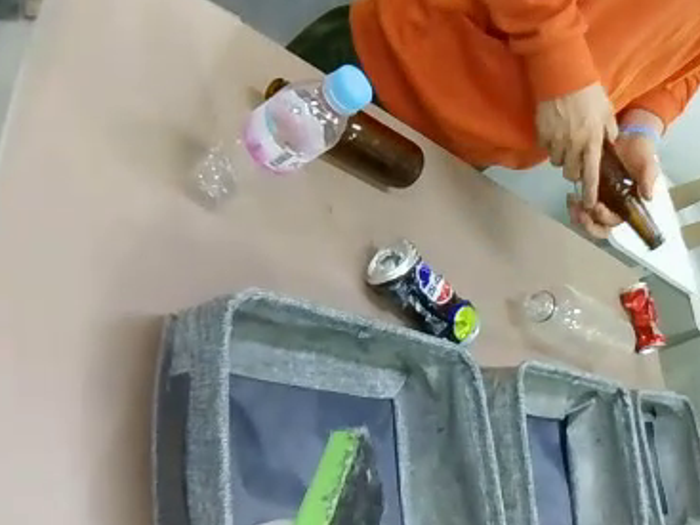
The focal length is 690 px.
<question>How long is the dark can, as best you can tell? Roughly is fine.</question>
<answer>Measured end to end, the dark can is approximately 0.13m.</answer>
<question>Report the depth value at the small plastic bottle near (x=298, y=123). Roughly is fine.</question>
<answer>The estimated depth of the small plastic bottle near (x=298, y=123) from the camera is 0.47m.</answer>
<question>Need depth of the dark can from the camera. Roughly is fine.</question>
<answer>Measured from the camera, the dark can is 0.65m away.</answer>
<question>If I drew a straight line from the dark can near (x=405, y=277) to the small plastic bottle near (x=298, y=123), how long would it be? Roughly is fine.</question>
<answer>The actual distance between the dark can near (x=405, y=277) and the small plastic bottle near (x=298, y=123) is close to 0.22m.</answer>
